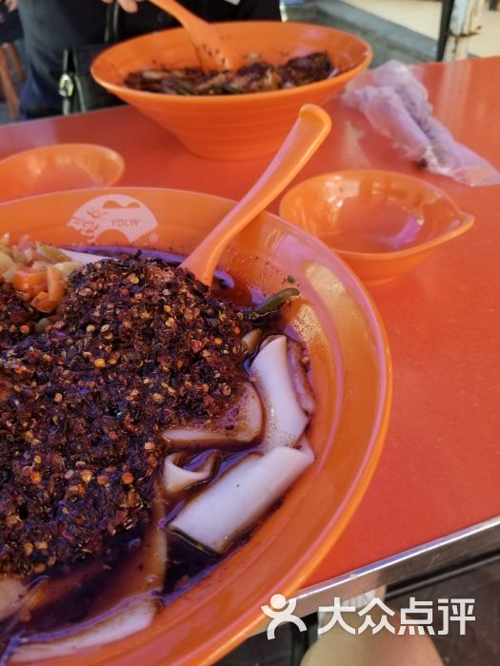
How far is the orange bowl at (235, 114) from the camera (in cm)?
48.3
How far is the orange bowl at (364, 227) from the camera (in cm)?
33.0
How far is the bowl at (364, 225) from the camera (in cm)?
33.0
